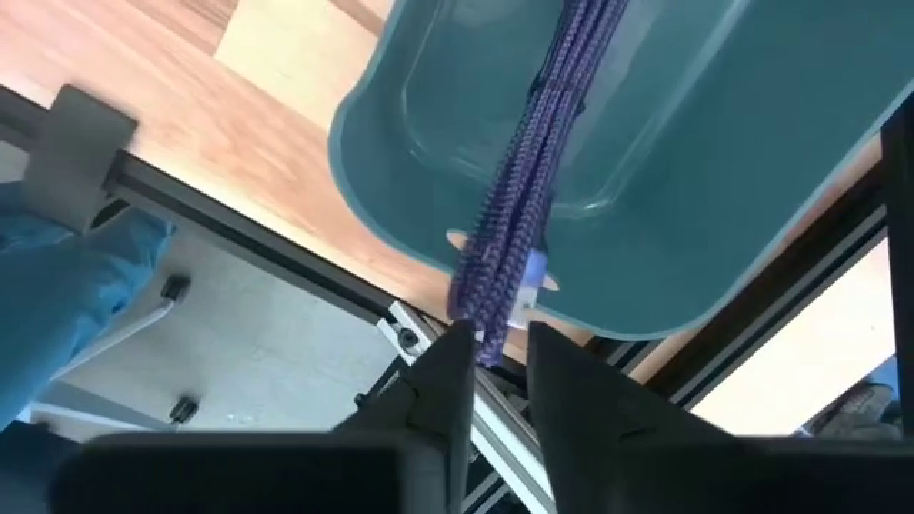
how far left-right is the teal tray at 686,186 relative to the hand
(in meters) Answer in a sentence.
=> To line the gripper up with the teal tray at 686,186, it needs to move 0.087 m right.
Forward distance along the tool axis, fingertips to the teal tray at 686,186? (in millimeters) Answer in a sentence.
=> The gripper's remaining advance to be level with the teal tray at 686,186 is 101 mm.
